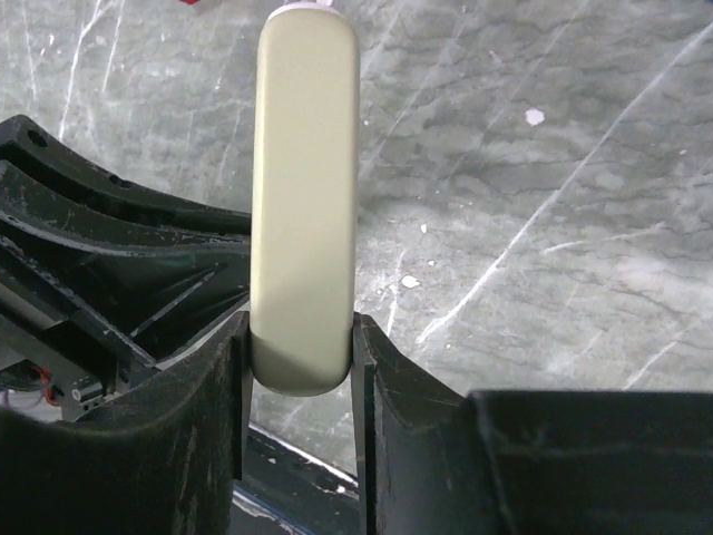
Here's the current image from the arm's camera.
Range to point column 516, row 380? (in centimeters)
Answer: 24.0 centimeters.
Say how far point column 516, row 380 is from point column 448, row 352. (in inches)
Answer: roughly 1.4 inches
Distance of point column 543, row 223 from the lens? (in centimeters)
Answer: Point column 543, row 223 sits about 21.6 centimeters away.
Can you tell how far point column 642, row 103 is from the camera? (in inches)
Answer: It's 7.5 inches away.
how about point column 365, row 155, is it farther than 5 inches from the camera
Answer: Yes.
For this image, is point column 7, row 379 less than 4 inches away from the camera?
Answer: No.
